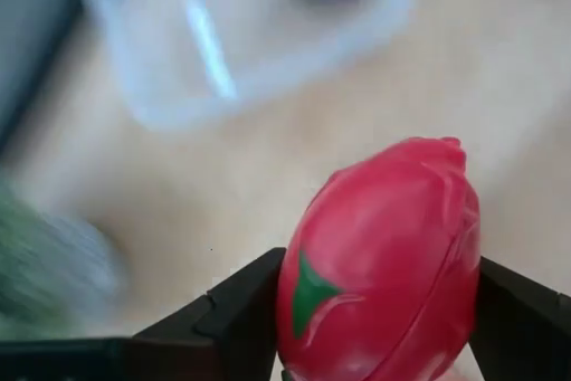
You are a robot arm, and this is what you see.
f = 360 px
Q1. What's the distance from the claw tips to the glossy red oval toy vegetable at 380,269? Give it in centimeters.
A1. Approximately 3.8 cm.

